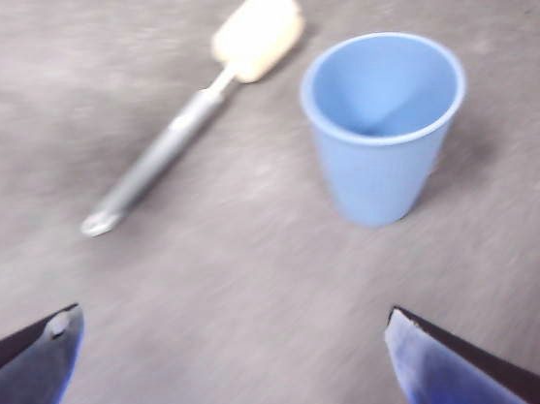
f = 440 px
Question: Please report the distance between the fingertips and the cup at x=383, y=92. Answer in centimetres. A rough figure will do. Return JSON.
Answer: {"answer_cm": 20}

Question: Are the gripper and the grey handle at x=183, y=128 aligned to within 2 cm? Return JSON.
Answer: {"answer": false}

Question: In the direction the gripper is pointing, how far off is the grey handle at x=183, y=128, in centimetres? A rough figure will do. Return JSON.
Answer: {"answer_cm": 27}

